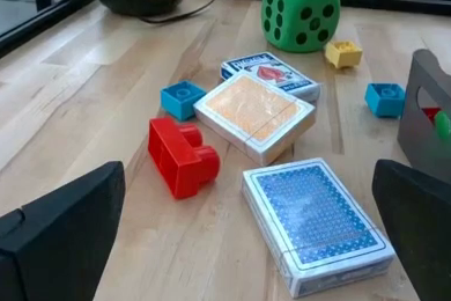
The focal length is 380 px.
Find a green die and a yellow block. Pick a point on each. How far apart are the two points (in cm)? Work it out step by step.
Green die: at (301, 4), depth ≈ 46.1 cm
Yellow block: at (342, 50), depth ≈ 46.2 cm
Gap across the image ≈ 7.7 cm
Depth gap = 46.2 - 46.1 = 0.1 cm
Distance = sqrt(gap across the image^2 + depth gap^2) = sqrt(7.7^2 + 0.1^2) = 7.7 cm
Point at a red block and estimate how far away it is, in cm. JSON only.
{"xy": [185, 159], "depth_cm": 27.3}
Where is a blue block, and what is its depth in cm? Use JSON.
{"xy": [180, 95], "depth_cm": 36.2}
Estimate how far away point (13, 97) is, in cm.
38.9
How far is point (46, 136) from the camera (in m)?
0.338
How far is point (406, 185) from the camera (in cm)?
8.9
